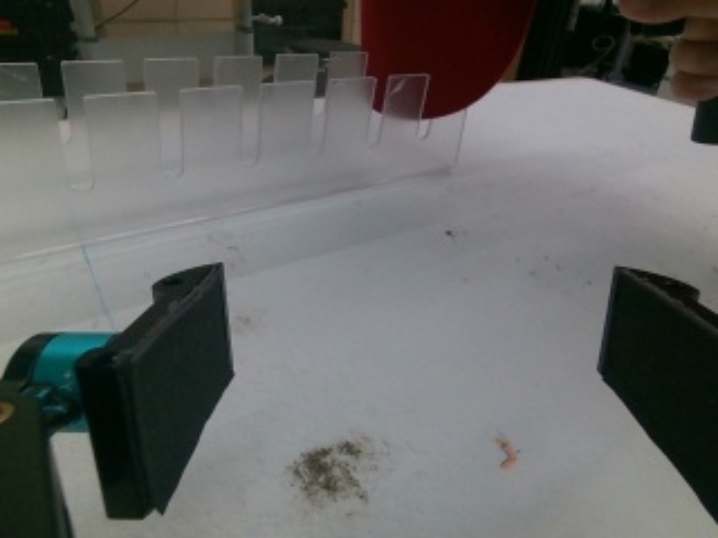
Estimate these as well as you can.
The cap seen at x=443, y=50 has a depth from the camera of 28.6 cm.
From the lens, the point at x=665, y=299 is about 8.2 cm away.
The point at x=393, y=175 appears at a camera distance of 31.6 cm.
